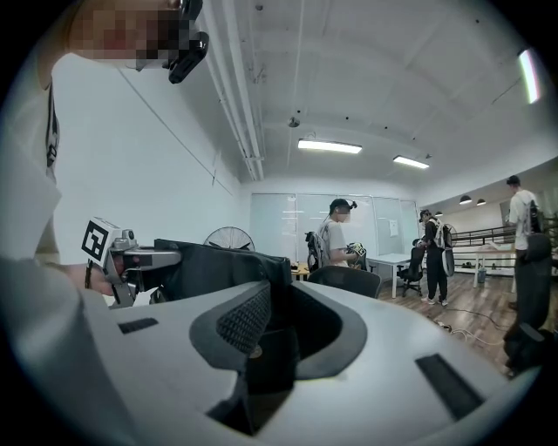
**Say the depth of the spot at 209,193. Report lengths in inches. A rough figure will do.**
72 inches

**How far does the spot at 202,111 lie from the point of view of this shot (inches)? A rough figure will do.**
53 inches

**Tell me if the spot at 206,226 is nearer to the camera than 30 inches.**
no

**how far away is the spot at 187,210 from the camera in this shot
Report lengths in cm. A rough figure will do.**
132 centimeters

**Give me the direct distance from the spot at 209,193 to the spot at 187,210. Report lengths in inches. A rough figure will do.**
23 inches

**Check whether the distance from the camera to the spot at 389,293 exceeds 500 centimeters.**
no

